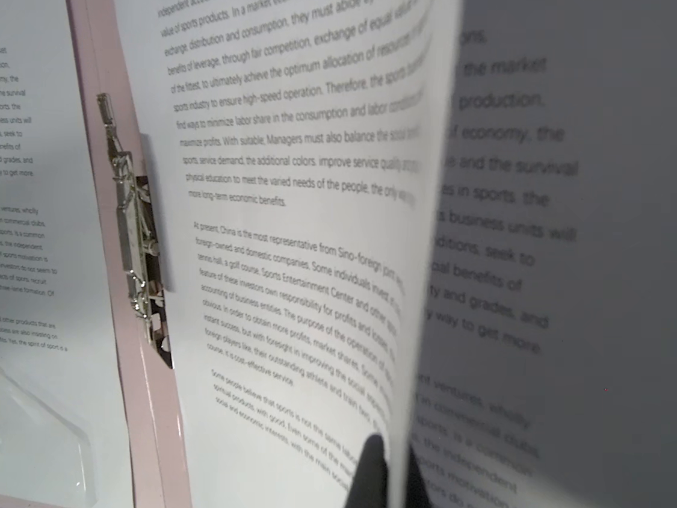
Q: Does the gap between the lens and the files at pixel (301,157) exceed 4 inches? Answer yes or no.
A: Yes.
Q: Depth of the spot at (74,272) from the viewer? Answer in inches.
A: The spot at (74,272) is at a depth of 9.6 inches.
Q: What is the depth value of the spot at (667,179)? Answer in inches.
A: The distance between the lens and the spot at (667,179) is 2.6 inches.
